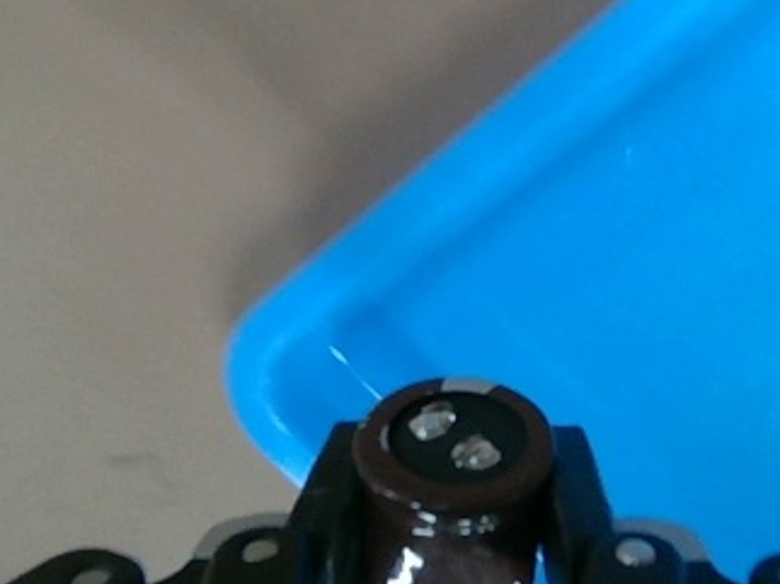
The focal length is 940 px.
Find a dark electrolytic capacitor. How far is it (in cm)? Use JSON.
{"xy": [454, 454], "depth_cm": 13.5}
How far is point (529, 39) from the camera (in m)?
0.258
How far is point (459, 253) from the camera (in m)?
0.281
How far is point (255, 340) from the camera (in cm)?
27.0
